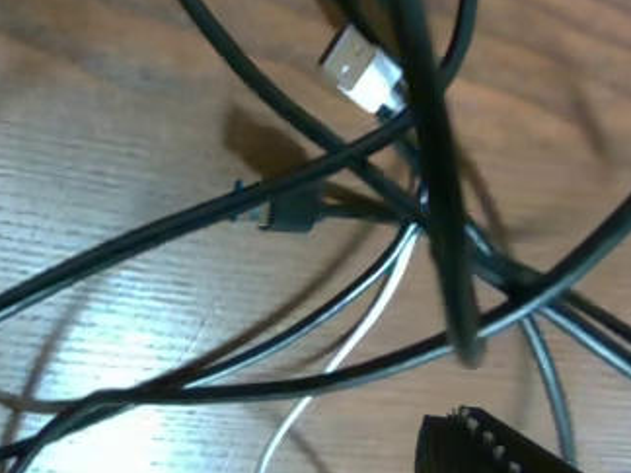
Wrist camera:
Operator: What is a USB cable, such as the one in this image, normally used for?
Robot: It is normally used to transfer data or supply power between electronic devices.
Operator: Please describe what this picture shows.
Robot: The picture shows a tangle of mostly black cables, along with a thin white one and a metal USB connector, above a wooden surface.
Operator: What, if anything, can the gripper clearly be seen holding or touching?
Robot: The gripper cannot clearly be seen holding or touching anything in this view.
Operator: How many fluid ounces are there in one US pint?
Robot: 16 US fluid ounces
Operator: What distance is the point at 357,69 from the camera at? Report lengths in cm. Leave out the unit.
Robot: 19.3
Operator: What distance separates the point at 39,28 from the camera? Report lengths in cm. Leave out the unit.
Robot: 16.0
